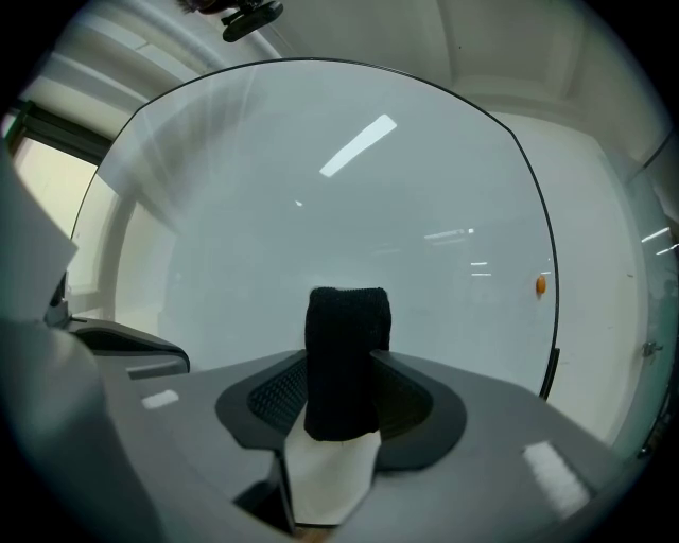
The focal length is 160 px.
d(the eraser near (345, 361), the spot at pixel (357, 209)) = 12.8cm
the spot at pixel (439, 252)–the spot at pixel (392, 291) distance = 6.8cm
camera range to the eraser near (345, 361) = 10.0cm
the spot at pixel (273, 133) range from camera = 15.0cm
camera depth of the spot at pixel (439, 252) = 14.9cm
